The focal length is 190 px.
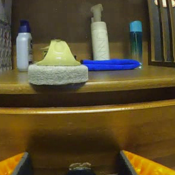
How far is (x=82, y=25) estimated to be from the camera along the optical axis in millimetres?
549

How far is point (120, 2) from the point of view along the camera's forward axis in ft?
1.812

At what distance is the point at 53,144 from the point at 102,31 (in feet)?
1.327

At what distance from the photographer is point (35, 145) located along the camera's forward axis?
0.461 ft

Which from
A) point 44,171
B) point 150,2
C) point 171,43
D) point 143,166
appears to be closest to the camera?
point 143,166

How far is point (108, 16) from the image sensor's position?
555mm

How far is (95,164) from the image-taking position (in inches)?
5.92

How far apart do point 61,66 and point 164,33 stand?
14.98 inches

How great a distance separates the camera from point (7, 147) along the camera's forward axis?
0.138m

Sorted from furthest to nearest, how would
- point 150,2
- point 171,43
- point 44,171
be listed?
point 150,2
point 171,43
point 44,171

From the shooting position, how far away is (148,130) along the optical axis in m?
0.151

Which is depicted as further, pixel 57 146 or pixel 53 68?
pixel 53 68

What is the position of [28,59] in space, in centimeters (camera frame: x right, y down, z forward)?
(-13.5, -7.3, 42.8)

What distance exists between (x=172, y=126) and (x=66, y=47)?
0.160 m

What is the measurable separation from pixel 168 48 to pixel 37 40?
14.60 inches

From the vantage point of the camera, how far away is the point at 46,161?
0.473 feet

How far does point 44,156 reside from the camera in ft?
0.470

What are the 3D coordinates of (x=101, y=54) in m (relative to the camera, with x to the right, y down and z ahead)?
(0.035, -0.094, 0.485)

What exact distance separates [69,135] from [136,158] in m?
0.055

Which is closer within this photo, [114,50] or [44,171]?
[44,171]

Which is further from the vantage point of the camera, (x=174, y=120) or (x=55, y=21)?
(x=55, y=21)

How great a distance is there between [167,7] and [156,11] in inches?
3.81

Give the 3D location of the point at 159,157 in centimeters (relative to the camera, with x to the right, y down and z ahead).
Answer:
(6.6, 7.4, 15.9)
